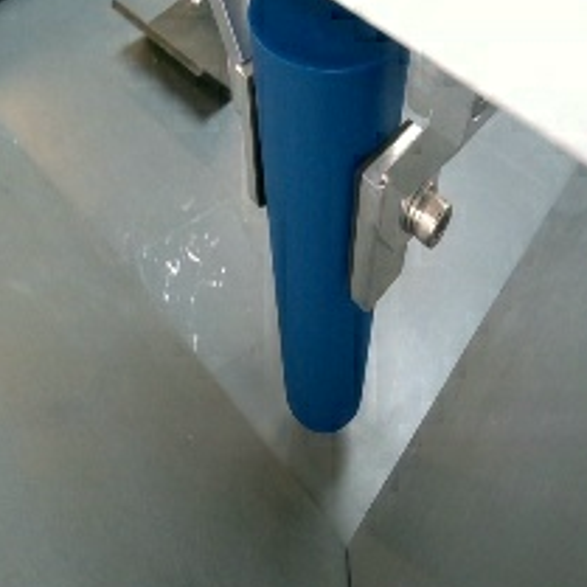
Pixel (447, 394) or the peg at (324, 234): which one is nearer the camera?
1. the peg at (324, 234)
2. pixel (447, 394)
1. the peg at (324, 234)
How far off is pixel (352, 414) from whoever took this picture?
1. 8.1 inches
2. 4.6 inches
1. 8.1 inches
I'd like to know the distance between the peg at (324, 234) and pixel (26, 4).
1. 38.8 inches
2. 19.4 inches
2. 19.4 inches
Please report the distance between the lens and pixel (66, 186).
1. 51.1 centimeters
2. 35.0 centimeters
2. 35.0 centimeters
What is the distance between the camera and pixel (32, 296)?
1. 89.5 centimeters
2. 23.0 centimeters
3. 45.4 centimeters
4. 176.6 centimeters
2. 23.0 centimeters
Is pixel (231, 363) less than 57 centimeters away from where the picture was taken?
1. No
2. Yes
2. Yes
